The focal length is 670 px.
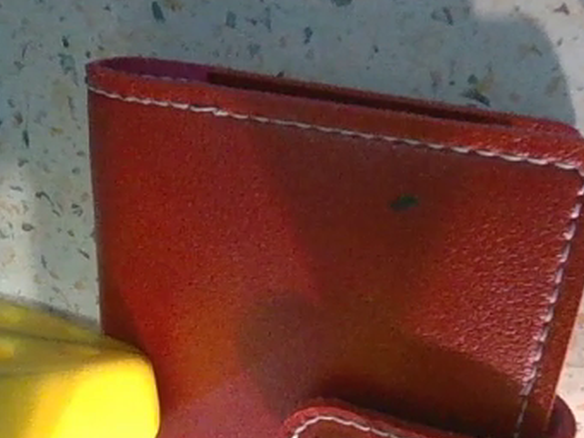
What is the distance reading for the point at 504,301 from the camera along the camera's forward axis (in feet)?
0.28

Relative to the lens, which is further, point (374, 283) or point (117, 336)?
point (117, 336)

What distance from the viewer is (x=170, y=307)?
0.351 ft

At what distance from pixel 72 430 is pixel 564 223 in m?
0.07

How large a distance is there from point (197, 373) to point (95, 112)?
44 millimetres

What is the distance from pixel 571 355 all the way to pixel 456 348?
0.03 m

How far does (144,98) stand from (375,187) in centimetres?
3.5

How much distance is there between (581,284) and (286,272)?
1.55 inches

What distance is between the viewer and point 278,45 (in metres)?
0.10

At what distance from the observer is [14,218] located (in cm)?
13.6

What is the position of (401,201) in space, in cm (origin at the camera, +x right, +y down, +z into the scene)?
(1.4, -0.2, 8.6)

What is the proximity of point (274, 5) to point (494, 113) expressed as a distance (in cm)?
3.7

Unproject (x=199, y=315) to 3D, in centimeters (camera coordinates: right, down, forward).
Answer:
(-1.4, 1.5, 10.5)

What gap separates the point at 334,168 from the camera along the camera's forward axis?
0.09 m

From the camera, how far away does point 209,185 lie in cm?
9.6

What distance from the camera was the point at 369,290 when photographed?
0.09 m

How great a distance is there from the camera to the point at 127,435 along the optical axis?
0.11 m

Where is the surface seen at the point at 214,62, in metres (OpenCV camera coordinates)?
(-0.012, -0.025, 0.109)

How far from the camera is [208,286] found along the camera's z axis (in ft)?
0.34

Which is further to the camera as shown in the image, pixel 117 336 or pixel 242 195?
pixel 117 336
